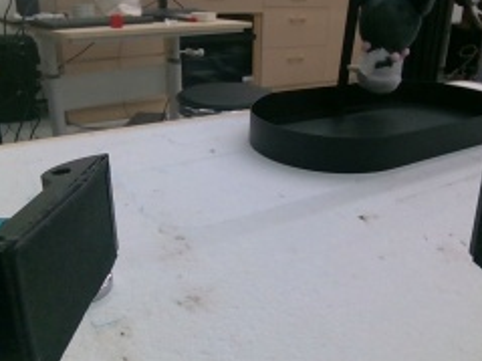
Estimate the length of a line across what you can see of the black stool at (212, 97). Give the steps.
Real size: about 29.6 cm
Opposite edges: (178, 102), (268, 91)
Size in pixels = sqrt((268 - 178)^2 + (102 - 91)^2) = 91 px
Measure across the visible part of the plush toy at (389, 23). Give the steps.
Real size: about 5.9 cm
Opposite edges: (361, 11), (415, 34)
Size in pixels = sqrt((415 - 361)^2 + (34 - 11)^2) = 59 px
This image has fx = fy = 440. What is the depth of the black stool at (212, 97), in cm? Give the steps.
Depth = focal length * real size / size in pixels = 440 * 29.6 / 91 = 143.1 cm
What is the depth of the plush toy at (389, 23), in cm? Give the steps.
Depth = focal length * real size / size in pixels = 440 * 5.9 / 59 = 44.0 cm
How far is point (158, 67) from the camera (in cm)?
199.2
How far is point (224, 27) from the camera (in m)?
1.68
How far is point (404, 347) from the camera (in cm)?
17.5
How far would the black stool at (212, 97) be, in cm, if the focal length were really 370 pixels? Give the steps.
Depth = focal length * real size / size in pixels = 370 * 29.6 / 91 = 120.4 cm
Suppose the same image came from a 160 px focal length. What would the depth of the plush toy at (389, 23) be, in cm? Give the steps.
Depth = focal length * real size / size in pixels = 160 * 5.9 / 59 = 16.0 cm
